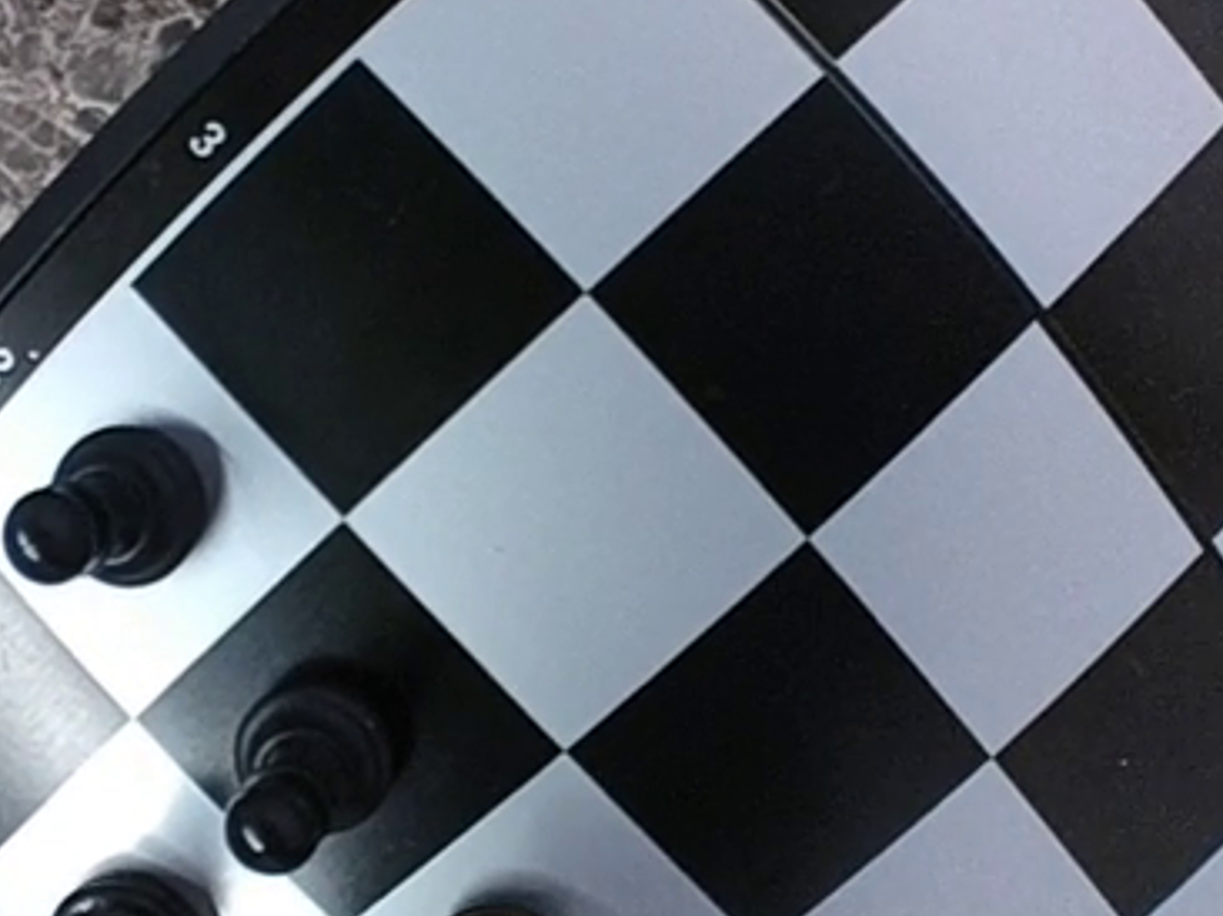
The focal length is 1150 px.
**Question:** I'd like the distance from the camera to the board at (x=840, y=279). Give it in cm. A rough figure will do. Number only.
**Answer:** 10

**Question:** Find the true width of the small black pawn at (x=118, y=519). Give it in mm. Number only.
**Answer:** 15

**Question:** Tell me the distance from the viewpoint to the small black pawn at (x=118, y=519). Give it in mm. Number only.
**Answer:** 101

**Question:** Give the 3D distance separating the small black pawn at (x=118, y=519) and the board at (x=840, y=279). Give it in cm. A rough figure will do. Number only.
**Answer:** 7

